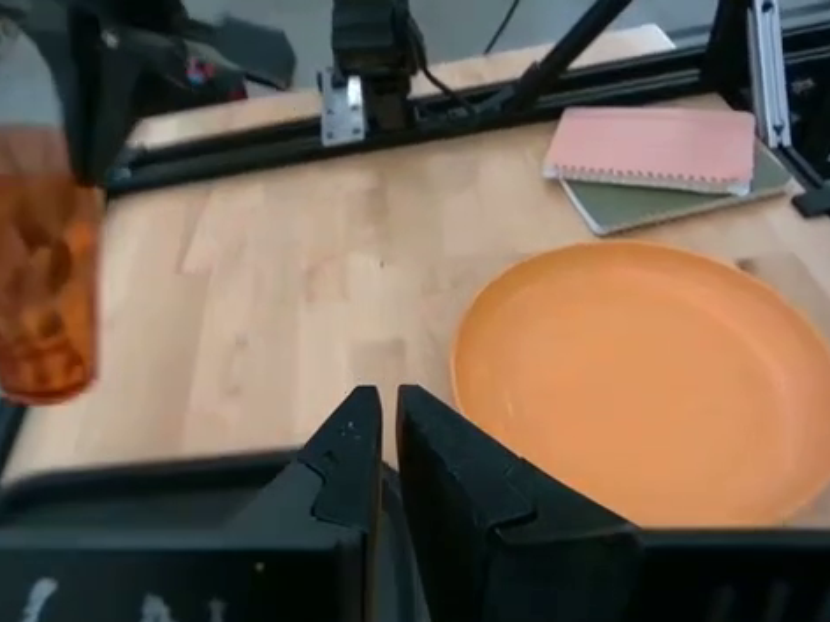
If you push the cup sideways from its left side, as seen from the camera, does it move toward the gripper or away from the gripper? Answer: toward the gripper
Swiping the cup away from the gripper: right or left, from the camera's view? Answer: left
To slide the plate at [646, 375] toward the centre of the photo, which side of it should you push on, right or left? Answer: right
